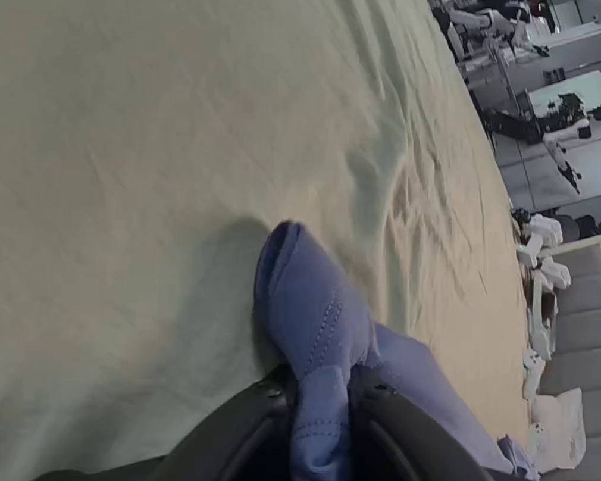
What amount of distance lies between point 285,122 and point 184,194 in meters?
0.06

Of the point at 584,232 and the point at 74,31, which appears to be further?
the point at 584,232

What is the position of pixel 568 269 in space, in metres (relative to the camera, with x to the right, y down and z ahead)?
(1.089, 0.130, 1.086)

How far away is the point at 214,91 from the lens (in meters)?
0.11

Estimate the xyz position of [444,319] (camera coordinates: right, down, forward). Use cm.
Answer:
(11.4, 6.4, 24.8)

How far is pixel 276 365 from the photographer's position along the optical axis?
0.11 meters

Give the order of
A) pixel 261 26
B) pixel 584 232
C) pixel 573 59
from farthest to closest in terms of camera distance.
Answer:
pixel 573 59 > pixel 584 232 > pixel 261 26

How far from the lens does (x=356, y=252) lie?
16.2cm

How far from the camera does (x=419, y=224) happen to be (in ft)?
0.77

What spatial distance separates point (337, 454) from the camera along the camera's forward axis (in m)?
0.07

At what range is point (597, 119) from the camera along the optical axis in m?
1.94

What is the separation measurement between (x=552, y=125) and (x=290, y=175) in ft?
9.90

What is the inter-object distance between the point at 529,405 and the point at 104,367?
105.8cm

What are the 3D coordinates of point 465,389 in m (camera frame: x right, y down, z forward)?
(0.148, 0.139, 0.266)

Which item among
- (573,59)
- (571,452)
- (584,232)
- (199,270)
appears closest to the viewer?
(199,270)

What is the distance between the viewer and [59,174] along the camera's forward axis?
0.07m

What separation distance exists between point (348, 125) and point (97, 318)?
159mm

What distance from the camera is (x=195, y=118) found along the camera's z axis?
105 millimetres

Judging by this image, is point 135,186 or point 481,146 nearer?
point 135,186

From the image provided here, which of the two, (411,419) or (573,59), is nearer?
(411,419)

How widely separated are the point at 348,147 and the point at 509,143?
4.37 metres

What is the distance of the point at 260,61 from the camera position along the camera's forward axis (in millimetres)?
135

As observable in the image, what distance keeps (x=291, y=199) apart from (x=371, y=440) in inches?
3.65
